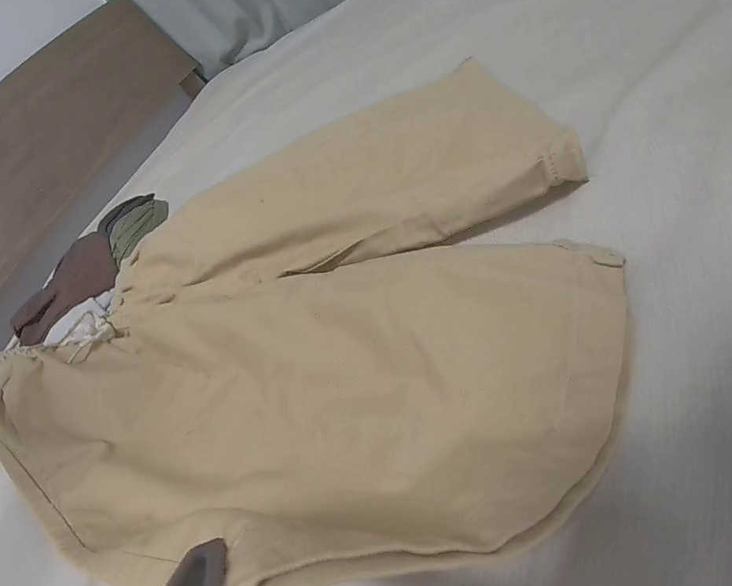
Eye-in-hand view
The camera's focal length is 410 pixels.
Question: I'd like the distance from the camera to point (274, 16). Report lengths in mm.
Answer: about 1155 mm

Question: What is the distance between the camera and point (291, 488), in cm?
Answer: about 16.2 cm

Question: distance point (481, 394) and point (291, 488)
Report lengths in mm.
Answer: about 87 mm

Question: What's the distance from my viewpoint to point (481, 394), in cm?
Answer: about 15.5 cm

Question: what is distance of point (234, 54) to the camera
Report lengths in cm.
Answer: about 124.4 cm

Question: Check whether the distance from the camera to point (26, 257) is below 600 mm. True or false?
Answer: false

